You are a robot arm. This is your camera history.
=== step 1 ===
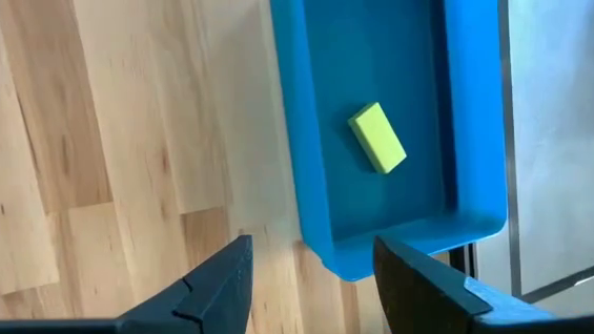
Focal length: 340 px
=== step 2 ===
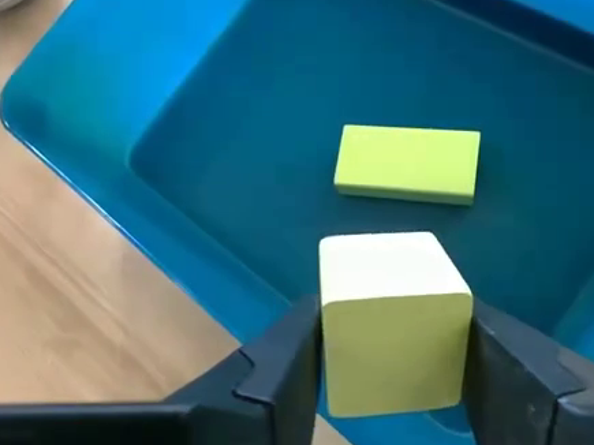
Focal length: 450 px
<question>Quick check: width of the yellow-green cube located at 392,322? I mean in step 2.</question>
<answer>about 1.2 inches</answer>
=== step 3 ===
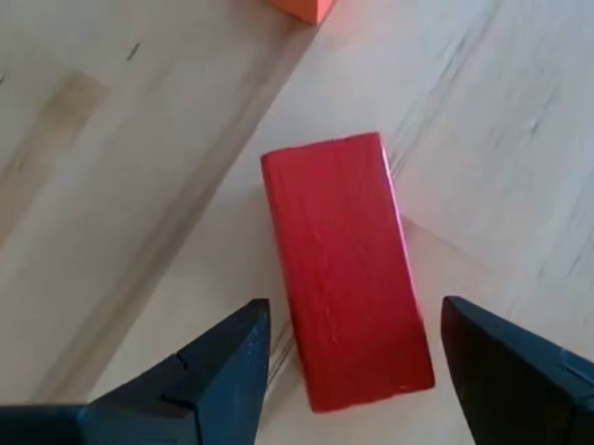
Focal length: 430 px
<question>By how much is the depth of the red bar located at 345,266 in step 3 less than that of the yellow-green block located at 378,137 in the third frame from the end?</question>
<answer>8.4 inches</answer>
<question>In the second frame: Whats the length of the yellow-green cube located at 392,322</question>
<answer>about 1.7 inches</answer>
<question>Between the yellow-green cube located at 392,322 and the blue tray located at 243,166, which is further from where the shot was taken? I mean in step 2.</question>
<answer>the blue tray</answer>
